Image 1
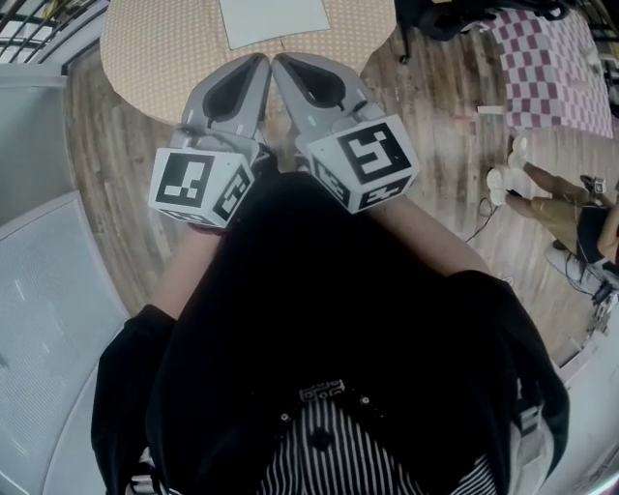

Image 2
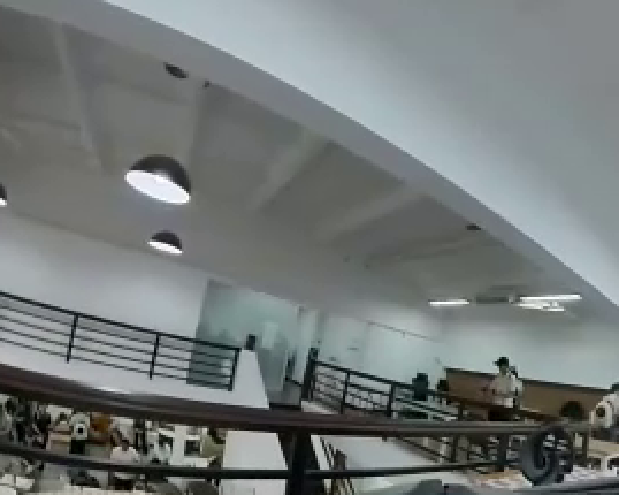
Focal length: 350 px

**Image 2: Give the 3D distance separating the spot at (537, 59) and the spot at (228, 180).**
5.1 metres.

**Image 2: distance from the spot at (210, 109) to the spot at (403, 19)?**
3.3 metres.

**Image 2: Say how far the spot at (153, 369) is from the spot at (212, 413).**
6.3 metres.

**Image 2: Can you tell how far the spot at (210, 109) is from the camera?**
4.6 metres.

